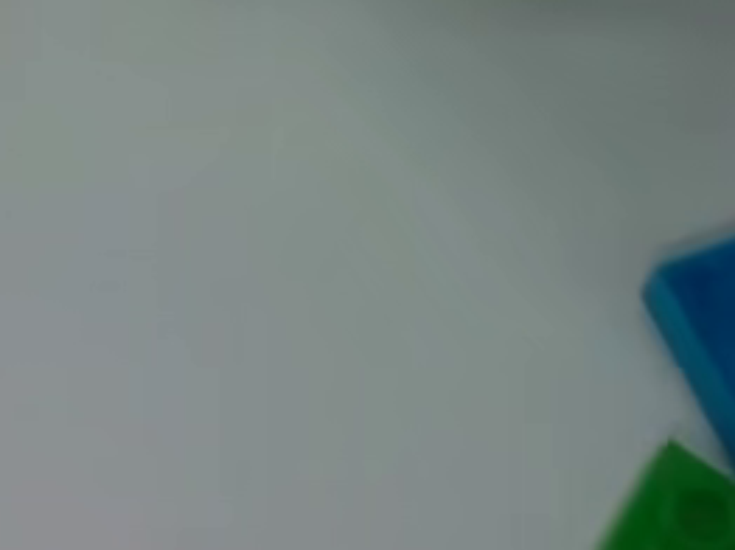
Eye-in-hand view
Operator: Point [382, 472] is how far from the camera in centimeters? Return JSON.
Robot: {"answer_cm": 22.3}
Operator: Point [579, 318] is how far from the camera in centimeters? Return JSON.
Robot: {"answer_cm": 23.4}
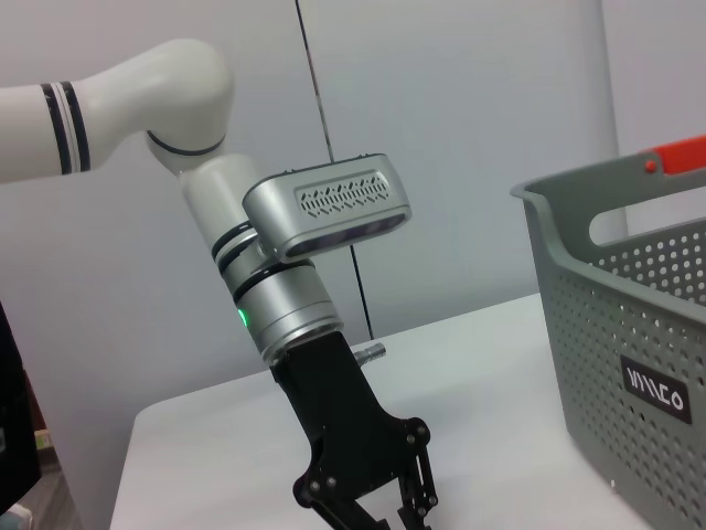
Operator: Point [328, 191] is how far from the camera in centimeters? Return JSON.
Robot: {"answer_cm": 38.9}
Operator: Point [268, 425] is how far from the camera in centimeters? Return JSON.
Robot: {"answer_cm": 63.7}
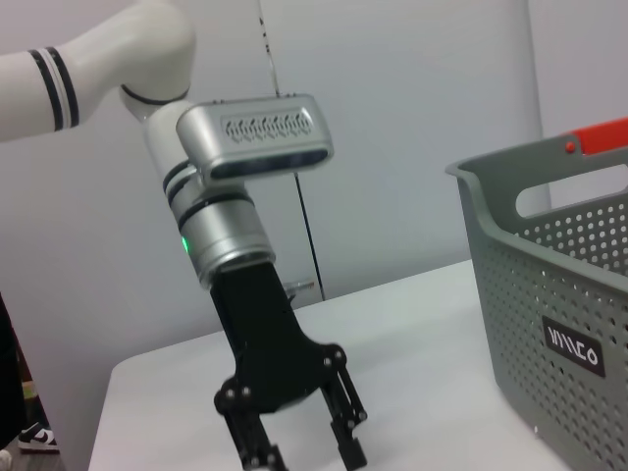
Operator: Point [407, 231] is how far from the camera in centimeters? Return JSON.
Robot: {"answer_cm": 85.1}
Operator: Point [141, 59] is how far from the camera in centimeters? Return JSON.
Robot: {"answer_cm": 45.9}
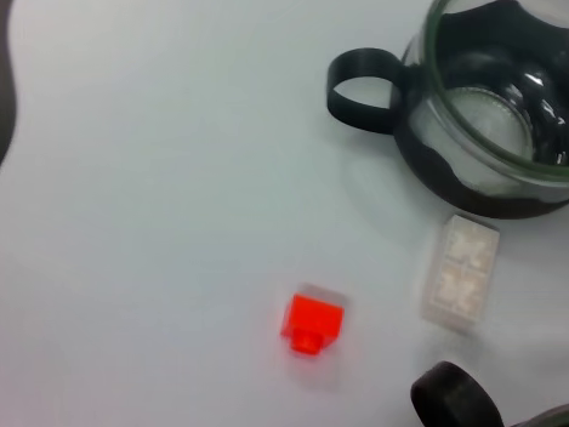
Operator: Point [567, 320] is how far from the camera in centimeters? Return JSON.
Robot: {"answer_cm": 24.4}
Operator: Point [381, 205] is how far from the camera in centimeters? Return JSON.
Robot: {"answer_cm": 24.9}
